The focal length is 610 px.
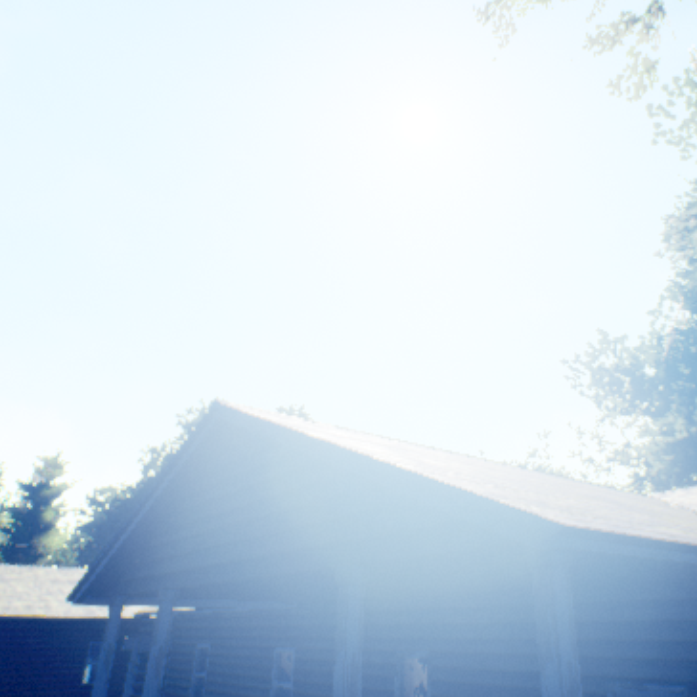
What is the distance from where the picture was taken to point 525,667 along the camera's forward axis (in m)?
9.97

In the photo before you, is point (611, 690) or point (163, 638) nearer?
point (611, 690)

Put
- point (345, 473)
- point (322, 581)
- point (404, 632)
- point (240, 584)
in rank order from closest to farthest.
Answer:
point (345, 473) < point (322, 581) < point (240, 584) < point (404, 632)

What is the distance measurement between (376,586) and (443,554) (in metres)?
4.49

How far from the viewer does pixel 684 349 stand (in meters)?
25.0

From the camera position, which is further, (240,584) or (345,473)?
(240,584)

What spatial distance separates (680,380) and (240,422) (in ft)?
76.6

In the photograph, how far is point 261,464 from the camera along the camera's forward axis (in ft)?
27.9

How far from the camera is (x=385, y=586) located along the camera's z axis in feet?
30.6

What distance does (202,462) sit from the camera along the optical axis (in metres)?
9.74

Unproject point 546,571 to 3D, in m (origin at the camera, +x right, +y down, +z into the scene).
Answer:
(1.41, 1.56, 4.26)

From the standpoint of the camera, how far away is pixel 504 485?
5.63 m

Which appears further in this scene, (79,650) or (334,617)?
(79,650)

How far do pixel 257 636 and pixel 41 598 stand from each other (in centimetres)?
1541

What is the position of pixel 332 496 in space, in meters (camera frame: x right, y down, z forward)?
(-0.13, 1.59, 6.83)

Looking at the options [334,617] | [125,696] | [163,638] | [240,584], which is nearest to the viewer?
[240,584]

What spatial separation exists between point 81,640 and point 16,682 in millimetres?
2468

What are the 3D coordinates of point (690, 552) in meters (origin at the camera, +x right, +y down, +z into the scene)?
(2.54, 1.50, 4.35)

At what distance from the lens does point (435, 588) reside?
9.70 metres

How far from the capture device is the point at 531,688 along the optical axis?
385 inches

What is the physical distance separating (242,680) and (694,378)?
21009 mm

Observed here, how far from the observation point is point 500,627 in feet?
34.7

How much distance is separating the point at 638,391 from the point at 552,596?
24488 mm
